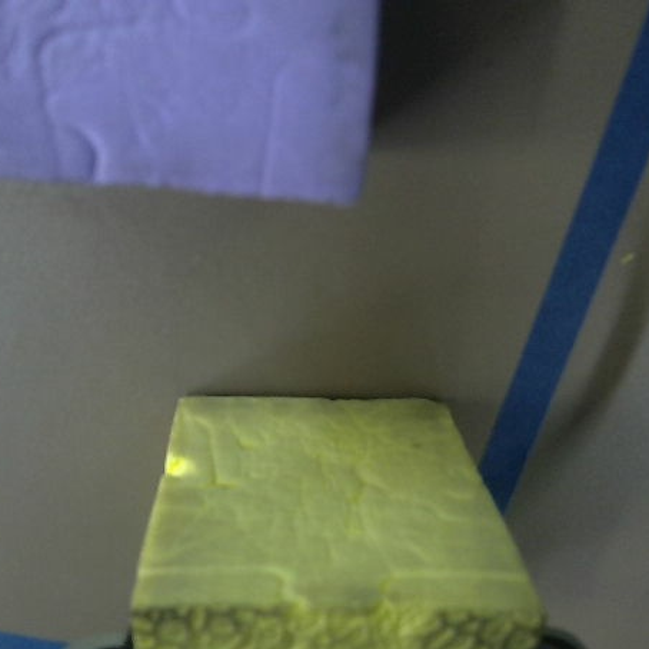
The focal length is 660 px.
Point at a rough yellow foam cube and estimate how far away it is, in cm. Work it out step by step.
Pixel: (332, 551)
Opposite edges: (145, 541), (512, 541)
Apparent size = 512 − 145 = 367 px
Actual size ≈ 5.9 cm
Distance = focal length × actual size ÷ apparent size = 660 × 5.9 ÷ 367 = 10.6 cm
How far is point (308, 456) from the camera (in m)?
0.125
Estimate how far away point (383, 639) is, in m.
0.095
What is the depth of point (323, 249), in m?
0.138
